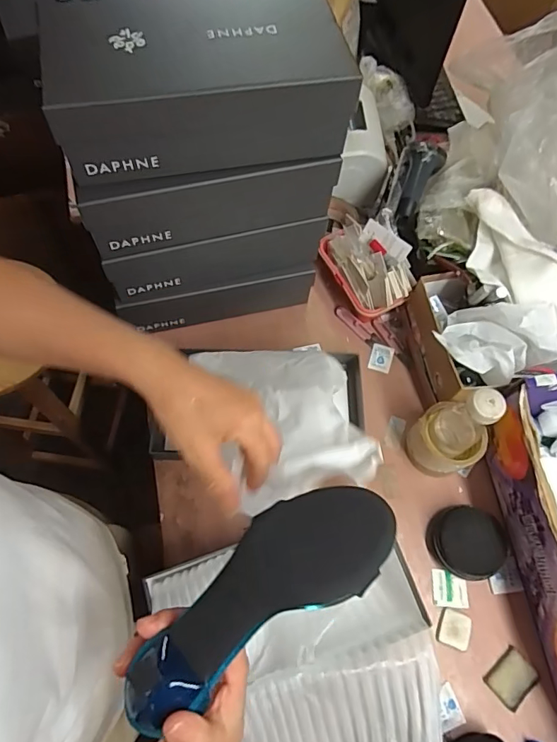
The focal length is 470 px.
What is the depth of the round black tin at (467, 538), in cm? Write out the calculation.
Opposite edges: (425, 542), (508, 542)
Real size ≈ 11.2 cm
Size in the image = 508 - 425 = 83 px
Depth = focal length * real size / size in the image = 470 * 11.2 / 83 = 63.4 cm
